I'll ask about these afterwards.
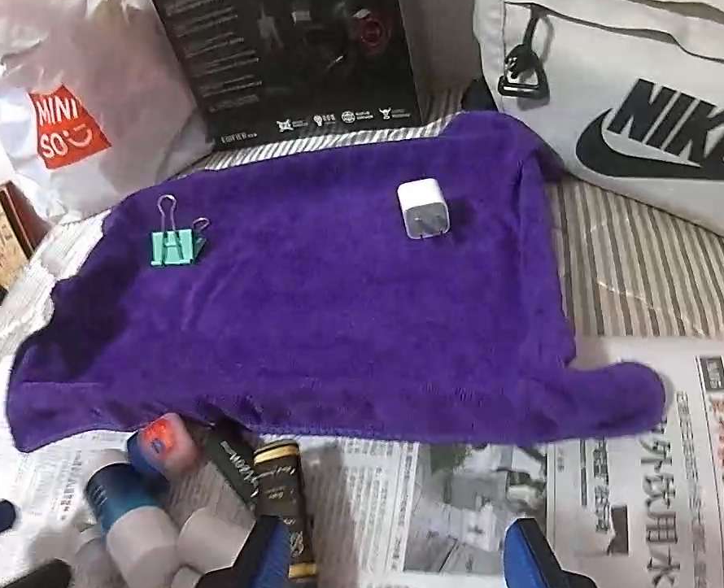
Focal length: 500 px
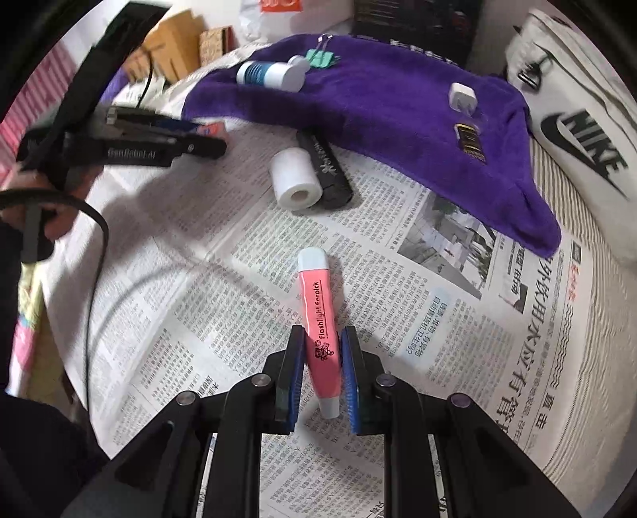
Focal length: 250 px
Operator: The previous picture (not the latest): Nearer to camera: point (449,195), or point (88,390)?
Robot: point (88,390)
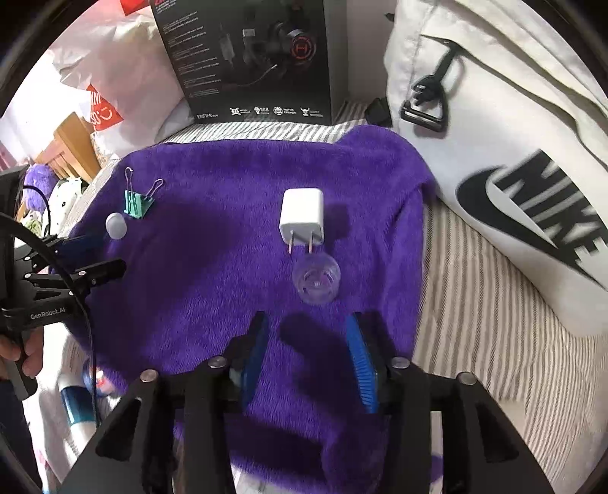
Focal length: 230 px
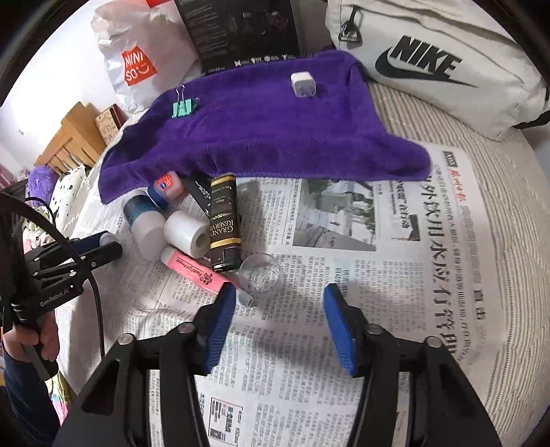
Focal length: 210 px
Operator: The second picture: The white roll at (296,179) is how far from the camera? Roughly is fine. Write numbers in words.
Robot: fourteen centimetres
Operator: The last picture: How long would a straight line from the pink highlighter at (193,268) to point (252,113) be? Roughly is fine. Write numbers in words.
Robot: twenty centimetres
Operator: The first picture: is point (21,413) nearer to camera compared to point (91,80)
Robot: yes
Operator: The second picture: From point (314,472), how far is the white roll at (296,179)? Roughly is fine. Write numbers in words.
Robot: seventeen centimetres
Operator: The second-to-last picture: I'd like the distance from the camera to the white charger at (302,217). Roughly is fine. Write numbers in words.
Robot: fourteen centimetres
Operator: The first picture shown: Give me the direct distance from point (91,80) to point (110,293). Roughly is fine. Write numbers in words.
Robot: nineteen centimetres
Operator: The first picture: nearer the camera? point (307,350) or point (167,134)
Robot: point (307,350)
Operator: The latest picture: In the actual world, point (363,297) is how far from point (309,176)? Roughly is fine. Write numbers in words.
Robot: eleven centimetres
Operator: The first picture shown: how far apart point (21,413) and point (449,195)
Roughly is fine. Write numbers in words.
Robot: thirty-three centimetres
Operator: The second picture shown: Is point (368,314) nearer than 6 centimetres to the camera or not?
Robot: no
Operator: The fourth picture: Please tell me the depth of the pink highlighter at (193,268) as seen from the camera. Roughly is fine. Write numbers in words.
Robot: fourteen centimetres
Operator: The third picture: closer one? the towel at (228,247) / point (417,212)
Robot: point (417,212)
